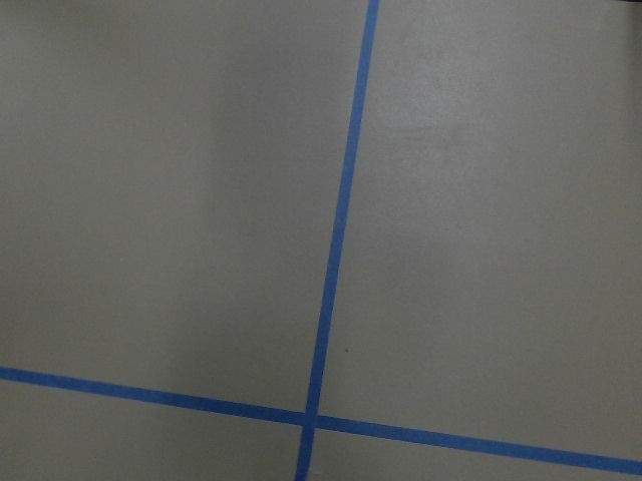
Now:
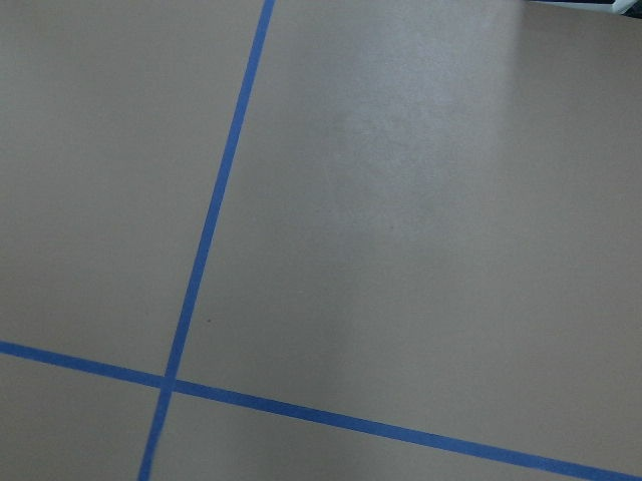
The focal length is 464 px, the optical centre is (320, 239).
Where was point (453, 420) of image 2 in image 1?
[614, 440]
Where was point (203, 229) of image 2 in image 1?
[329, 257]
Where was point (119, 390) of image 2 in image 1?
[260, 430]
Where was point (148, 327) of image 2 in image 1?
[283, 362]
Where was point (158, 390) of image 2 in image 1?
[301, 427]
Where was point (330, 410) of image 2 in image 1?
[483, 438]
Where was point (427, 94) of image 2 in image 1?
[544, 106]
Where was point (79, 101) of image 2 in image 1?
[188, 134]
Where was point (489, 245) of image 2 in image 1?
[627, 256]
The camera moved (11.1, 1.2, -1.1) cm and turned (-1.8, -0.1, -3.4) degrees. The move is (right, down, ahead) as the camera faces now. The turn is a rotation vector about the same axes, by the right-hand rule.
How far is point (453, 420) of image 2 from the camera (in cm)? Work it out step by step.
Same point in image 1: (614, 440)
Lens distortion: small
With the camera's turn undone = (614, 440) rotated by (1.8, 0.1, 3.4) degrees = (599, 440)
Parallax in x = 599 - 453 = 146 px
Pixels from centre = 599 - 320 = 279 px
Depth = (focal length · move right - pixels from centre · move ahead) / parallax = (464 · 11.1 - 279 · (-1.1)) / 146 = (5150.4 - (-306.9)) / 146 = 5457.3 / 146 = 37.4 cm
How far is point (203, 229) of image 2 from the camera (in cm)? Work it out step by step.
Same point in image 1: (329, 257)
Lens distortion: small
With the camera's turn undone = (329, 257) rotated by (1.8, 0.1, 3.4) degrees = (329, 243)
Parallax in x = 329 - 203 = 126 px
Pixels from centre = 329 - 320 = 9 px
Depth = (focal length · move right - pixels from centre · move ahead) / parallax = (464 · 11.1 - 9 · (-1.1)) / 126 = (5150.4 - (-9.9)) / 126 = 5160.3 / 126 = 41.0 cm
